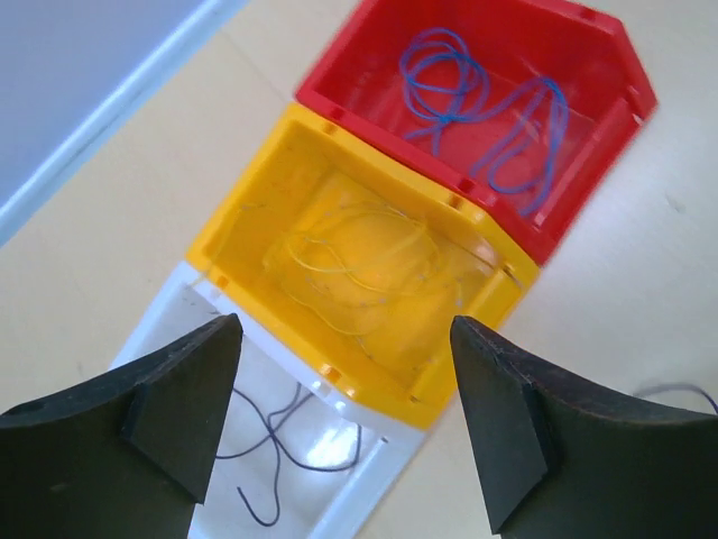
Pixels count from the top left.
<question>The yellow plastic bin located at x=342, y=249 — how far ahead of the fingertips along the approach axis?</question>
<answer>I'd say 13.5 centimeters.</answer>
